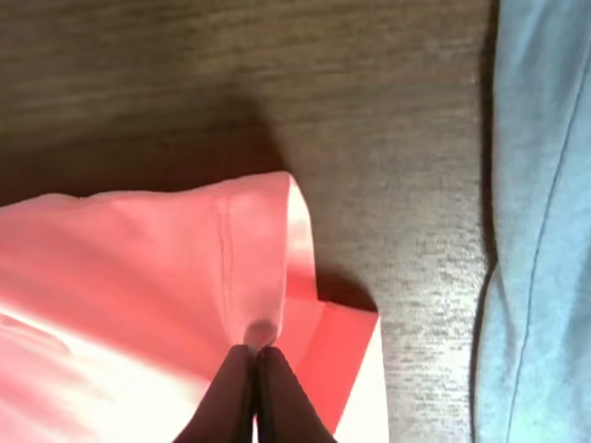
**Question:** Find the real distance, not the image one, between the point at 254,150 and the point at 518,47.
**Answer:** About 8 cm, straight-line.

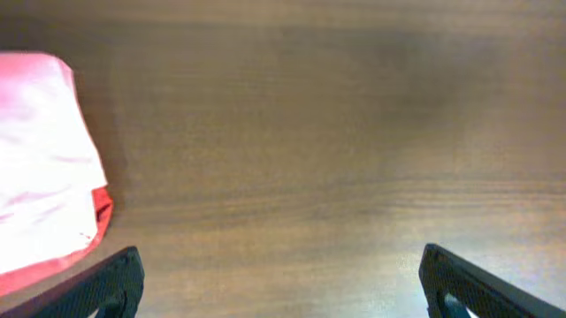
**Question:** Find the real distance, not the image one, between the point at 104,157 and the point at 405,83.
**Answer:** About 42 cm, straight-line.

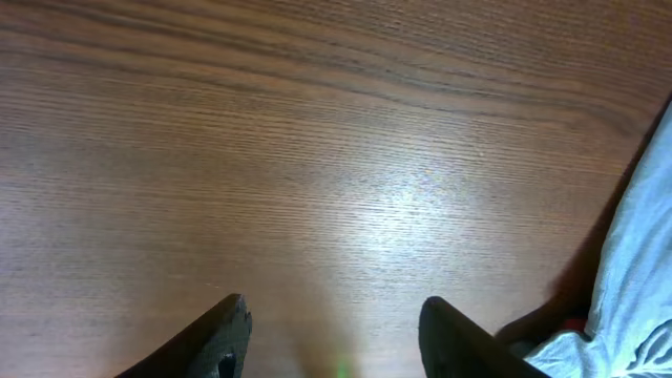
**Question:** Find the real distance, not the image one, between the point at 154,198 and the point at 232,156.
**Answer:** About 5 cm, straight-line.

